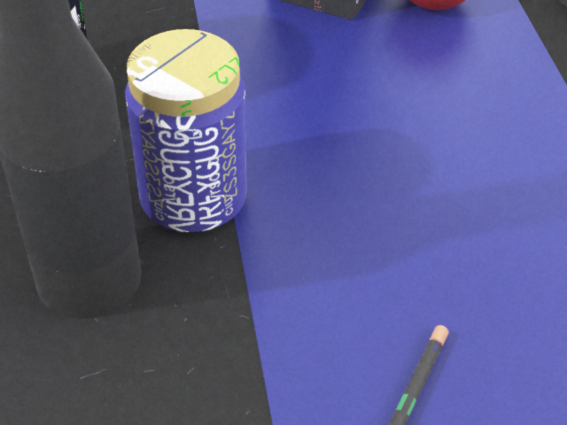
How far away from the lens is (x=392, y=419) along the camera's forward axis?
19.61 inches

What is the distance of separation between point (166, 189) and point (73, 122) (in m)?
0.120

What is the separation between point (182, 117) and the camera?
523 mm

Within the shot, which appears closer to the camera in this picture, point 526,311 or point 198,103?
point 198,103

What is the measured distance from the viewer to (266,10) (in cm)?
74.6

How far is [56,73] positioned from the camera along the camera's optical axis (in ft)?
1.425

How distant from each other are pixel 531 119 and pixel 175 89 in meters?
0.270

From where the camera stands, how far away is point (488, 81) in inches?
27.22

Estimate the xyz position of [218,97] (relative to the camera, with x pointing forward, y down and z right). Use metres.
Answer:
(0.520, -0.061, -0.034)

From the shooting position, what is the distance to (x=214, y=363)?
52.8 centimetres

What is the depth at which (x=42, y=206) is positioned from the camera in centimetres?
48.1

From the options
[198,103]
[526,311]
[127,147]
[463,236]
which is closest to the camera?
[198,103]

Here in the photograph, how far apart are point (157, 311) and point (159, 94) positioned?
0.123m

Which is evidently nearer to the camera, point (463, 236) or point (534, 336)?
point (534, 336)

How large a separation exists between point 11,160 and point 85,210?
0.044 meters

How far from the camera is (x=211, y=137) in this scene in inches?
20.98

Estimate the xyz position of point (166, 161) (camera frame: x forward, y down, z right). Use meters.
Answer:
(0.543, -0.028, -0.064)
